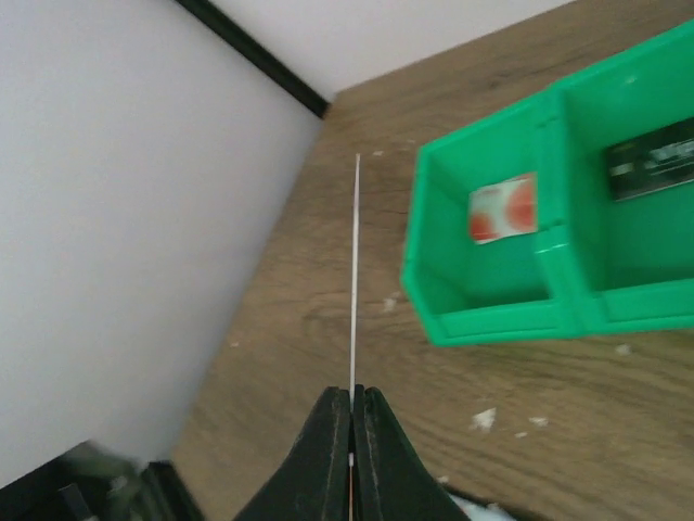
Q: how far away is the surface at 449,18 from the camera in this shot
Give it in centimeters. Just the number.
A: 54.4
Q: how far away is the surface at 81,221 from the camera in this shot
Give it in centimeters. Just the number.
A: 63.6
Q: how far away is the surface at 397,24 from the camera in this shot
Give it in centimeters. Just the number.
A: 58.9
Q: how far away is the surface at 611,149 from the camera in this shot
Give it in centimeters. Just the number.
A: 34.1
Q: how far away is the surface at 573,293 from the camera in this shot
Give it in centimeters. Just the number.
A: 26.5
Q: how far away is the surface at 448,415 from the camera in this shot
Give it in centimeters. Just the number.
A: 35.4
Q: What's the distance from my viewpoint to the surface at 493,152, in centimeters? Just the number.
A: 37.7
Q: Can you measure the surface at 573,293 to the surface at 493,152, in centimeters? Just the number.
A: 16.3
